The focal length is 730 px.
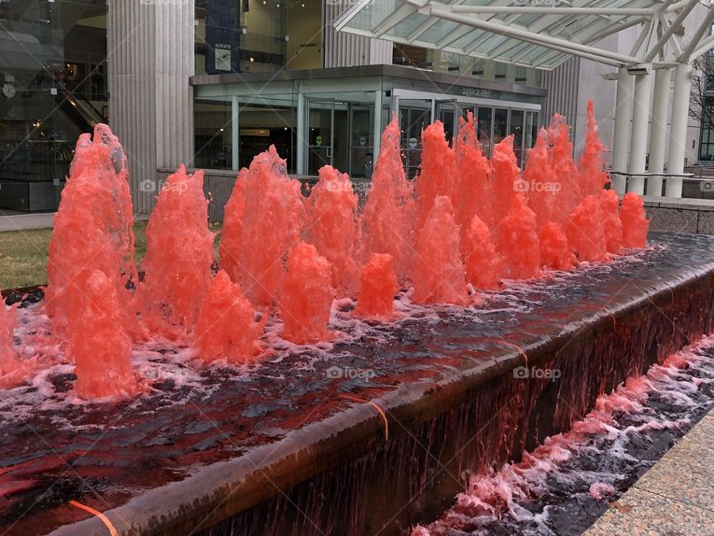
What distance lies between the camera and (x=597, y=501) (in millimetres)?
4124

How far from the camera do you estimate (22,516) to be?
220cm

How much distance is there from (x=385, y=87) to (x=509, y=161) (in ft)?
25.1

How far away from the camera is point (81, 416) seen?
315cm

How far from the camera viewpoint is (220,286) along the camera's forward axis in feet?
13.5

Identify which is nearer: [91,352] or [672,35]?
[91,352]

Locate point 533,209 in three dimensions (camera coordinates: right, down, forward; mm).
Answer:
(1952, -648, 8148)

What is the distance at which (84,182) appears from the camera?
4438mm

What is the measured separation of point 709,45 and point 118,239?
47.4ft

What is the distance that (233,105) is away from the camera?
16564 millimetres

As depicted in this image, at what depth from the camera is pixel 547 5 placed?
16841mm

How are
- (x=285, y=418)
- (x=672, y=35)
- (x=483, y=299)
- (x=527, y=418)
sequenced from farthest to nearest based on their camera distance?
(x=672, y=35) > (x=483, y=299) > (x=527, y=418) > (x=285, y=418)

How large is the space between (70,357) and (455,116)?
14178 millimetres

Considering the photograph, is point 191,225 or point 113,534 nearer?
point 113,534

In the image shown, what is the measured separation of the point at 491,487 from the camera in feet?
13.6

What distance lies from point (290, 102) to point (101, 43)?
16.8 feet

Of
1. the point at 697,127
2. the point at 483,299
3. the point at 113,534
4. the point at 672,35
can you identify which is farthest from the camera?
the point at 697,127

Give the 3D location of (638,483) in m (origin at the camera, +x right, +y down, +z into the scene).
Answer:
(1.52, 1.16, 4.03)

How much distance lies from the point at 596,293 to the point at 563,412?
139 cm

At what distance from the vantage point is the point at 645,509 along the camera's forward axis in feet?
12.2

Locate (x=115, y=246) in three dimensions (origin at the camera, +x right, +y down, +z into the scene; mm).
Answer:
(-1587, -144, 4743)

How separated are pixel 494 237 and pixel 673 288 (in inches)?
63.1

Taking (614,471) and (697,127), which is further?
(697,127)
